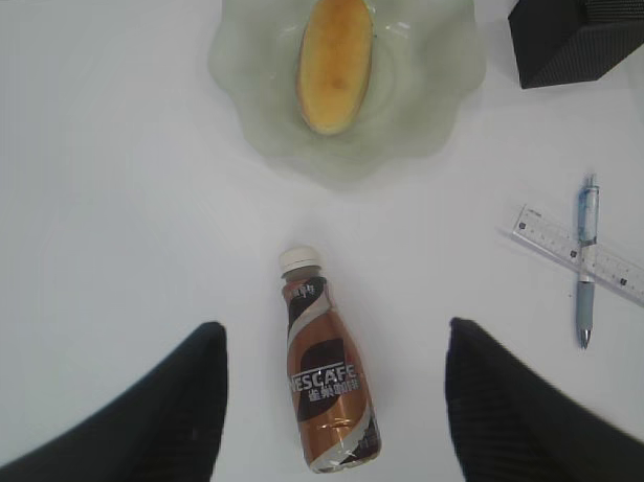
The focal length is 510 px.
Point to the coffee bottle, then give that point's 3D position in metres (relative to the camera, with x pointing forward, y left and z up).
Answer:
(327, 382), at (0.374, -0.004, -0.101)

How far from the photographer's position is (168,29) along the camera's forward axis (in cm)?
46.3

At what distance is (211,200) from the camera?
44.6 centimetres

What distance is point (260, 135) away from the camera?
412mm

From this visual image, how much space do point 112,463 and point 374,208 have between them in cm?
39.0

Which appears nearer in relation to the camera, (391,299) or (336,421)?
(336,421)

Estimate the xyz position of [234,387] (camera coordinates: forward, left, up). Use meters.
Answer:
(0.430, 0.072, -0.120)

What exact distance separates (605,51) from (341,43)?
20.8cm

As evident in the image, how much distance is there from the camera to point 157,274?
43.9cm

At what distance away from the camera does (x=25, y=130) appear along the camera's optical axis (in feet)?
1.48

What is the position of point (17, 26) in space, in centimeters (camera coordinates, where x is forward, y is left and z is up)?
(46.2, 27.3, 19.3)

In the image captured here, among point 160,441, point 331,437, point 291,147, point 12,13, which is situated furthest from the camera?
point 12,13

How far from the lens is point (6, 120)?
45.2 centimetres

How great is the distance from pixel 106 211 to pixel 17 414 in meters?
0.18

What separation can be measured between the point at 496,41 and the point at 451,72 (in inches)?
3.02

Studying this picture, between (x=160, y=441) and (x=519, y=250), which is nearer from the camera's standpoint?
(x=160, y=441)

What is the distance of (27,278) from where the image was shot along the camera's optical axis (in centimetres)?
43.8

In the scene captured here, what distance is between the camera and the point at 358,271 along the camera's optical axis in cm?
44.1
